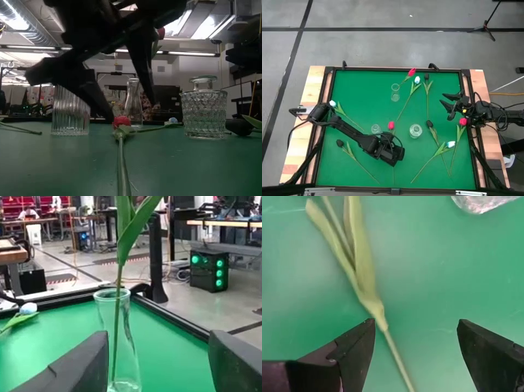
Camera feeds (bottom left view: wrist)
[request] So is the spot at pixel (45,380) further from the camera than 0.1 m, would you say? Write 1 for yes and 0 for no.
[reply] 0
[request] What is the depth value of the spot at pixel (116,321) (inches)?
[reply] 13.7 in
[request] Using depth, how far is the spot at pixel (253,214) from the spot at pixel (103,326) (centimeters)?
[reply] 350.0 cm
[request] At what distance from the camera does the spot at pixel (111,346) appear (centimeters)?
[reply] 36.3 cm
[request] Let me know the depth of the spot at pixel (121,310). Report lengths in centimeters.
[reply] 35.5 cm
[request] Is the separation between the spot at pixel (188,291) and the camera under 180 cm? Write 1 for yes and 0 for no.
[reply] 0
